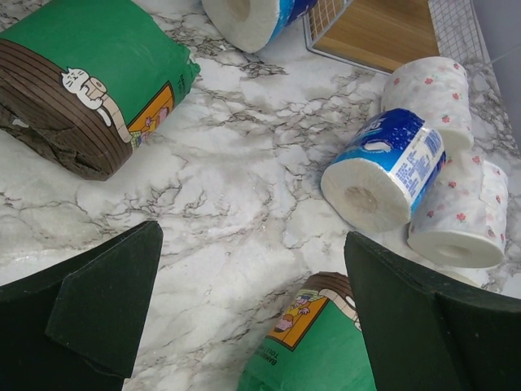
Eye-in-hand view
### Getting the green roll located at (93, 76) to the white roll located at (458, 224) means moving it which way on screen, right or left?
right

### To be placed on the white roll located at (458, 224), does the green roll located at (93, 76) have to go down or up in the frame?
down

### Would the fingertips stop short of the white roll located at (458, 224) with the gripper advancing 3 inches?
yes

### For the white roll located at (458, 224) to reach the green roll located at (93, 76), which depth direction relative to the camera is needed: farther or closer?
closer

